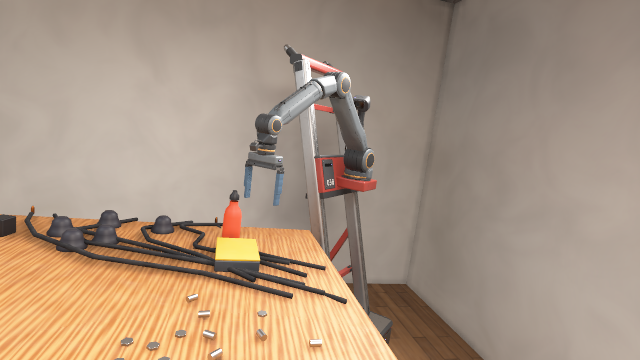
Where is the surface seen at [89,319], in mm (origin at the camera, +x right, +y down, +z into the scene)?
(-517, 313, 818)

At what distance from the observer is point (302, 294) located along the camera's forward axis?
1.067 m

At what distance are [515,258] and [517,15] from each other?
4.567 ft

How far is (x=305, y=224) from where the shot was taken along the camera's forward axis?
2.774 metres

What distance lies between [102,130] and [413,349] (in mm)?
2354

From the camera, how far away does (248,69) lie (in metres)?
2.476

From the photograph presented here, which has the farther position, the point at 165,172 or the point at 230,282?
the point at 165,172

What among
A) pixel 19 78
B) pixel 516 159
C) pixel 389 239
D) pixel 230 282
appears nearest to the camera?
pixel 230 282

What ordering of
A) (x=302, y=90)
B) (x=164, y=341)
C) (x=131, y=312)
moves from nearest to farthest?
(x=164, y=341)
(x=131, y=312)
(x=302, y=90)

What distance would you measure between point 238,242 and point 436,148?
1.984m

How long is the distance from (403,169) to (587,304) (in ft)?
5.027

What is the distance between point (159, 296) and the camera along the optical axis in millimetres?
953

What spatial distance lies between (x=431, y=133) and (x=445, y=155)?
0.910 feet

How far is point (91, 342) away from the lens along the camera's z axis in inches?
29.25

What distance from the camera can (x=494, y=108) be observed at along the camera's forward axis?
2.236 m

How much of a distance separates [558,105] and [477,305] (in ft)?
4.051

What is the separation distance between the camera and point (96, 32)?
222.8 centimetres

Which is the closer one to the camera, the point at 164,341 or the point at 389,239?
the point at 164,341

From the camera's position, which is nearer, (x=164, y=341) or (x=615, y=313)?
(x=164, y=341)

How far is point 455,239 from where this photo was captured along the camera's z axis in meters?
2.494

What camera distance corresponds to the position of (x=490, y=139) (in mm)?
2247

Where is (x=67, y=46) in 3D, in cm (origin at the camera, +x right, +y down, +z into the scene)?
(-152.8, -80.8, 220.5)

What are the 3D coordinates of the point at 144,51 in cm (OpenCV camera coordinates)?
(-111.1, -81.4, 230.8)
